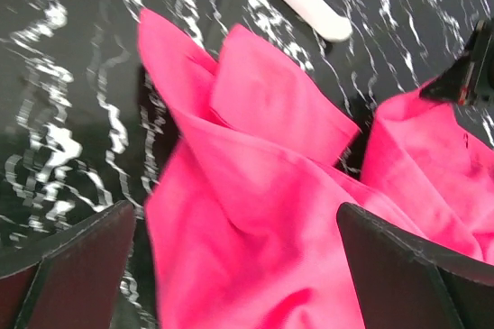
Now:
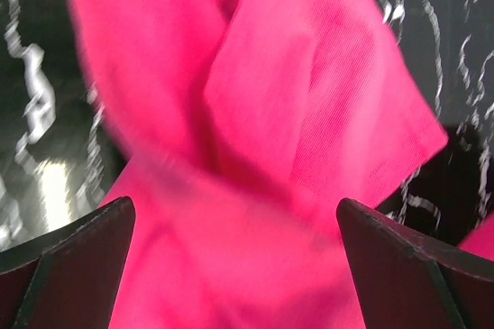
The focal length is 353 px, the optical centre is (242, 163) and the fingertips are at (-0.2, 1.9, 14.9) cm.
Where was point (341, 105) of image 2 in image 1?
[286, 114]
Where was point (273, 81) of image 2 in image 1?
[245, 103]
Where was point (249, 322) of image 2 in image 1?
[258, 226]
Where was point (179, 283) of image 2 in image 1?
[212, 222]
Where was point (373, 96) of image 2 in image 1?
[304, 106]
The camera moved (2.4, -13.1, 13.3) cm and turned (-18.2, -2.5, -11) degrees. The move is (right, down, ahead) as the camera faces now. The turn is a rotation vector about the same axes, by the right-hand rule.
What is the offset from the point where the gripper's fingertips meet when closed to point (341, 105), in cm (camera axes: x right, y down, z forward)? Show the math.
In image 1: (286, 114)
Lens distortion: small
With the camera's turn undone = (286, 114) rotated by (18.2, 2.5, 11) degrees = (328, 2)
Shift in y = 2 - 105 = -103 px
Pixels from centre = 2 - 163 = -161 px
Depth = (focal length * move down - pixels from centre * move ahead) / shift = (353 * (-13.1) - (-161) * 13.3) / (-103) = (-4624.3 - (-2141.3)) / (-103) = -2483 / (-103) = 24.1 cm
Right of the camera = (x - centre x) * depth / focal length = (341 - 242) * 24.1 / 353 = 6.8 cm
Down from the camera = (y - centre y) * depth / focal length = (105 - 163) * 24.1 / 353 = -4.0 cm
From the fingertips = (right, down, depth) - fingertips = (6.8, -4.0, 24.1) - (-0.2, 1.9, 14.9) = (7.0, -5.9, 9.2) cm
Would closing now pinch that exact spot? no
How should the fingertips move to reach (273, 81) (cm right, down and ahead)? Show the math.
In image 1: (245, 103)
Lens distortion: small
With the camera's turn undone = (245, 103) rotated by (18.2, 2.5, 11) degrees = (286, -19)
Shift in y = -19 - 81 = -100 px
Pixels from centre = -19 - 163 = -182 px
Depth = (focal length * move down - pixels from centre * move ahead) / shift = (353 * (-13.1) - (-182) * 13.3) / (-100) = (-4624.3 - (-2420.6)) / (-100) = -2203.7 / (-100) = 22.0 cm
Right of the camera = (x - centre x) * depth / focal length = (273 - 242) * 22.0 / 353 = 1.9 cm
Down from the camera = (y - centre y) * depth / focal length = (81 - 163) * 22.0 / 353 = -5.1 cm
From the fingertips = (right, down, depth) - fingertips = (1.9, -5.1, 22.0) - (-0.2, 1.9, 14.9) = (2.1, -7.0, 7.1) cm
Would closing now pinch that exact spot? no
